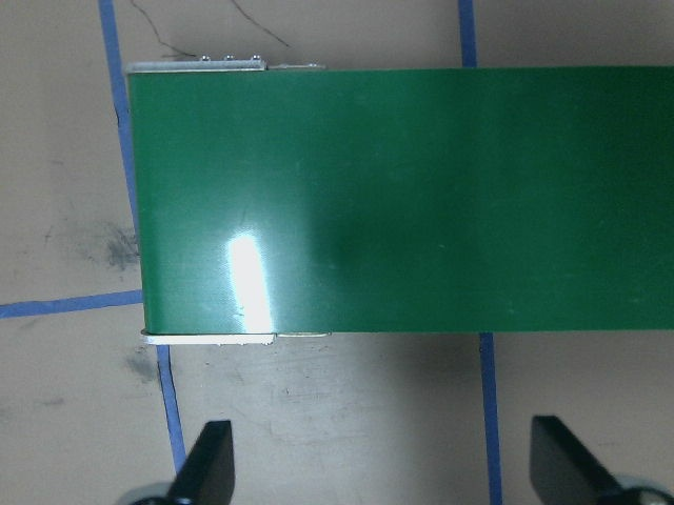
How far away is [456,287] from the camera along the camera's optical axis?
0.284 metres

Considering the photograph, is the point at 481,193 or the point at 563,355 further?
the point at 563,355

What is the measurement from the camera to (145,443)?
37.5 cm

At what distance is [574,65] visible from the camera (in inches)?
13.02

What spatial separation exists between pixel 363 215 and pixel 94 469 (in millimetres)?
297

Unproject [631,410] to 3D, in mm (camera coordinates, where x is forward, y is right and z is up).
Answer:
(368, 220, -121)

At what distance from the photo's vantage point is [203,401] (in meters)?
0.370

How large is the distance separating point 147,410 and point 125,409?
0.056 feet

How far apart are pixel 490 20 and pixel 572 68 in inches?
3.47

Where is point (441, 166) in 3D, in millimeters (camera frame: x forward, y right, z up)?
(276, 57, 48)

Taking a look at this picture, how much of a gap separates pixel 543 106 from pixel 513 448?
0.255 m

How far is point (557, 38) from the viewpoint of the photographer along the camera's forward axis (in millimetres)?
330

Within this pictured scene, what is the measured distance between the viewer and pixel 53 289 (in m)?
0.359

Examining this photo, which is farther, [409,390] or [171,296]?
[409,390]

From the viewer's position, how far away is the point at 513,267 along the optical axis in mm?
283

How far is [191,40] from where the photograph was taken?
1.093 ft

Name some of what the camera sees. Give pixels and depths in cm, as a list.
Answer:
- belt (400,201): 27.9 cm
